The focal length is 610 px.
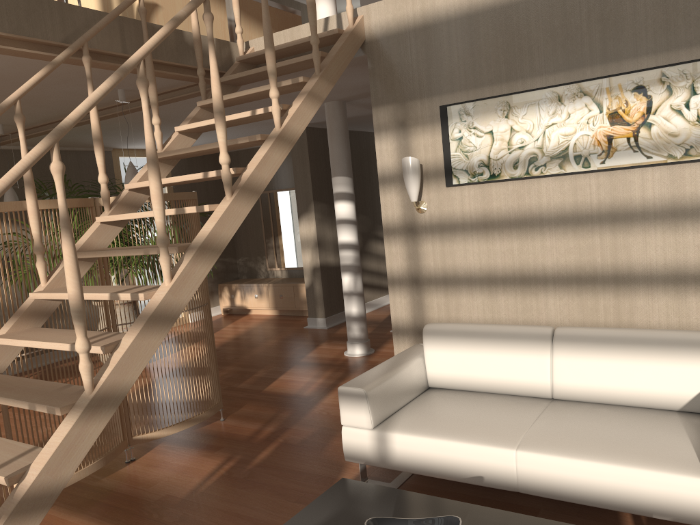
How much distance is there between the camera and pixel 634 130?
3115mm

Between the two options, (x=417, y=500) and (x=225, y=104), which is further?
(x=225, y=104)

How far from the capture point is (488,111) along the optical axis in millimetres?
3510

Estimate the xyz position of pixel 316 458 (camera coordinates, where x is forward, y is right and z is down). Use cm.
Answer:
(356, -20, 115)

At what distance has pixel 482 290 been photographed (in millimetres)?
3698

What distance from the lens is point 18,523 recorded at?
1975mm

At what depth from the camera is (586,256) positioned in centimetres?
334

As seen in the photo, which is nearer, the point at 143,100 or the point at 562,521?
the point at 143,100

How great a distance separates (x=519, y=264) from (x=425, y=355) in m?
0.78

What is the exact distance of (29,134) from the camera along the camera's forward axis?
585 centimetres

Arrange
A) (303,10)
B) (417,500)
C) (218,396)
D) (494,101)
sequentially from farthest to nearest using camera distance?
1. (303,10)
2. (218,396)
3. (494,101)
4. (417,500)

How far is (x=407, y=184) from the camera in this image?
3.71 metres

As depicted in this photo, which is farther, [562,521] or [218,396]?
[218,396]

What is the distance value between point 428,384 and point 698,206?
1668 millimetres

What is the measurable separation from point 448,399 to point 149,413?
2586mm

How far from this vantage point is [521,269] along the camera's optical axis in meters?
3.55

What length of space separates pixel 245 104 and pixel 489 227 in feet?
8.81

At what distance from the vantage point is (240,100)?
385 cm

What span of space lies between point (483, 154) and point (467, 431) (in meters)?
1.64

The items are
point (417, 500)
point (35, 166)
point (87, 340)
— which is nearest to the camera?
point (87, 340)

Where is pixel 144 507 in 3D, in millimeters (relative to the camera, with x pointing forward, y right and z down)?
(3158, -1070, 1276)

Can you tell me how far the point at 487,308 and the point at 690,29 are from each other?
5.89 feet

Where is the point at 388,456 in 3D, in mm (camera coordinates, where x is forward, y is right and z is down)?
(2884, 184, 922)
